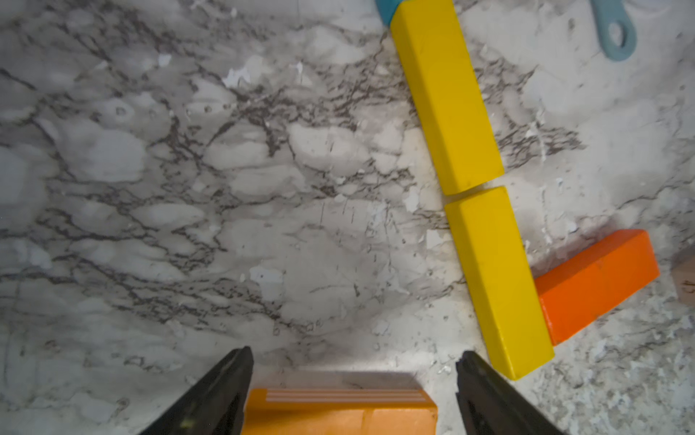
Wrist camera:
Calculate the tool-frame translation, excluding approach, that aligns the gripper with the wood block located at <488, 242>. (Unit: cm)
right 6.9 cm and up 2.5 cm
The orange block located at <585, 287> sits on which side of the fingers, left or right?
right
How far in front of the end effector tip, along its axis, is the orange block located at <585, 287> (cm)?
approximately 4.3 cm
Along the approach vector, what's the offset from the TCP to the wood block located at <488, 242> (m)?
approximately 0.042 m
